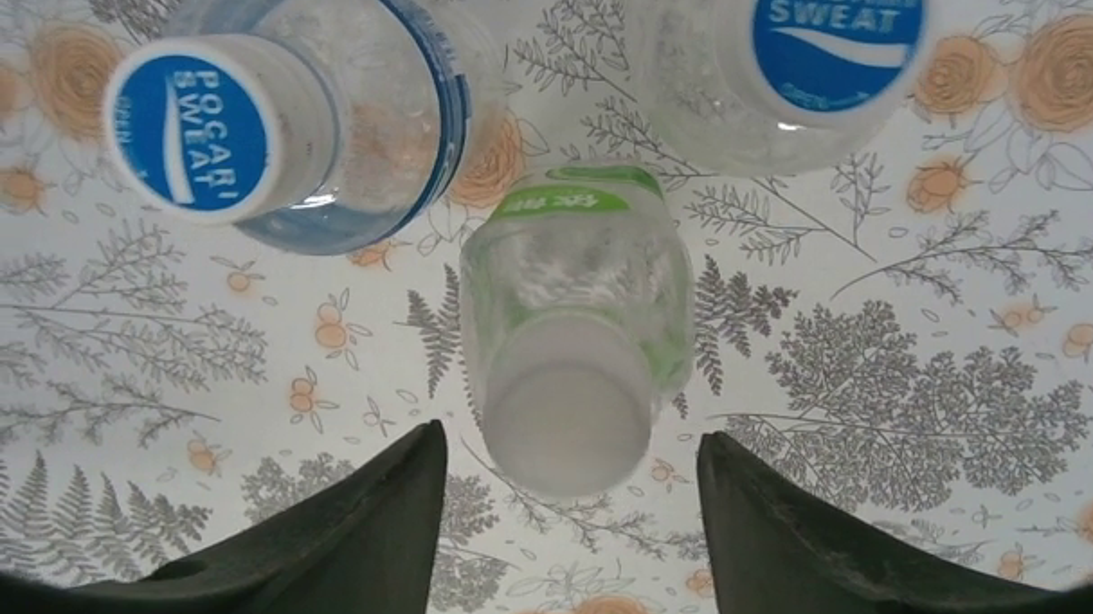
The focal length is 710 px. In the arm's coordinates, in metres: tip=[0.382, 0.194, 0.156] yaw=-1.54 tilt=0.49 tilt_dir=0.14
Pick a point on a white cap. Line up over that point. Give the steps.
White cap: pixel (568, 424)
Going straight down, the gripper lands at: (571, 441)
Error right in the picture ~ 0.000 m
Error up in the picture ~ 0.012 m
Picture right, in the arm's axes = (cos(yaw), sin(yaw)) = (cos(-1.54), sin(-1.54)) = (0.031, -1.000)
Picture up, in the arm's axes = (-sin(yaw), cos(yaw)) = (1.000, 0.031)
Move = error right * picture right + error up * picture up = 0.000 * (0.031, -1.000) + 0.012 * (1.000, 0.031) = (0.012, 0.000) m
Target = tip + move = (0.382, 0.194) + (0.012, 0.000) = (0.394, 0.194) m
Distance to move = sqrt(0.012**2 + 0.000**2) = 0.012 m
Lined up to begin with (within 0.02 m)? 0.012 < 0.02, so yes
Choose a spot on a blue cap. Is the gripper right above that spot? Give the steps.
Blue cap: pixel (189, 126)
Going straight down, the gripper lands at: (571, 441)
Error right in the picture ~ -0.059 m
Error up in the picture ~ 0.065 m
Picture right, in the arm's axes = (cos(yaw), sin(yaw)) = (cos(-1.54), sin(-1.54)) = (0.031, -1.000)
Picture up, in the arm's axes = (-sin(yaw), cos(yaw)) = (1.000, 0.031)
Move = error right * picture right + error up * picture up = -0.059 * (0.031, -1.000) + 0.065 * (1.000, 0.031) = (0.063, 0.061) m
Target = tip + move = (0.382, 0.194) + (0.063, 0.061) = (0.445, 0.255) m
Distance to move = sqrt(0.063**2 + 0.061**2) = 0.088 m
Lined up (within 0.02 m)? 0.088 >= 0.02, so no
